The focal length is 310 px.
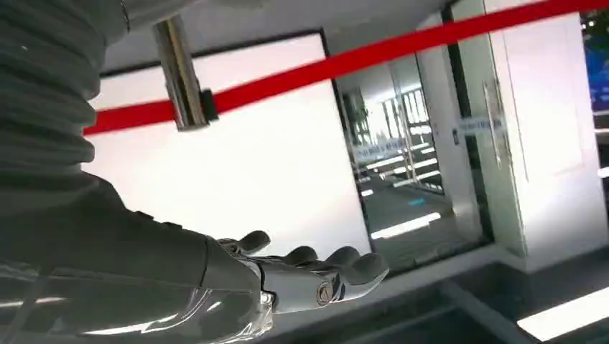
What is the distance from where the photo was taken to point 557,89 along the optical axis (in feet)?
9.19

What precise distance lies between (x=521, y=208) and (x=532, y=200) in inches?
5.38

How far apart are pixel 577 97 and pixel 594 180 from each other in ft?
2.76

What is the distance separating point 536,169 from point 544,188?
0.699ft

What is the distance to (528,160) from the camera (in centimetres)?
280.5

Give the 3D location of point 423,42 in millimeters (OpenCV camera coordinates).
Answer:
(272, -304, 710)

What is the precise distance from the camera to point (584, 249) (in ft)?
10.02

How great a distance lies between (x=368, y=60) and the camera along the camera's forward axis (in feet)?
2.33

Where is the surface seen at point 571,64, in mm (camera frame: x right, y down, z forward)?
(2435, -1005, 2813)

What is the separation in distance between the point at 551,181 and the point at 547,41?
127.9 cm

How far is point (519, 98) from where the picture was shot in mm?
2738

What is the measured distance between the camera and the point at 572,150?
2.89 m

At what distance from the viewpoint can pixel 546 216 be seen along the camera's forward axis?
291.1 centimetres

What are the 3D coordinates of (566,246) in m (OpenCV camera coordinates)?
(2.559, 0.702, 3.003)

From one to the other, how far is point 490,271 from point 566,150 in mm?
1376

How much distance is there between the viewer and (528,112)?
9.065 feet

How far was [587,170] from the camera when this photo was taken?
9.686 ft

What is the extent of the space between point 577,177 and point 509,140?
0.86m
